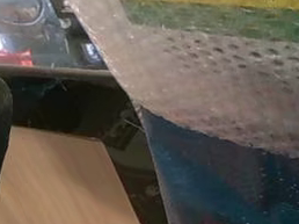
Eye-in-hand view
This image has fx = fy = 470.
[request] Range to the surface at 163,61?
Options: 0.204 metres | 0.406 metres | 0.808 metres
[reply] 0.204 metres
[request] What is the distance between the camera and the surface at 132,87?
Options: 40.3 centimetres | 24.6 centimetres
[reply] 24.6 centimetres
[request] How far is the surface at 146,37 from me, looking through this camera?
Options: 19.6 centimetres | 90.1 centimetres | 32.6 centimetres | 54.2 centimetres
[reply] 19.6 centimetres
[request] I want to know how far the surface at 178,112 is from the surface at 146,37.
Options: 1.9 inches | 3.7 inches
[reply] 1.9 inches
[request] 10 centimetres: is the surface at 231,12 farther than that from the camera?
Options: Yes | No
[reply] Yes
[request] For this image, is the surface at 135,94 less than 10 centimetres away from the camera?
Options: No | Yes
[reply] No
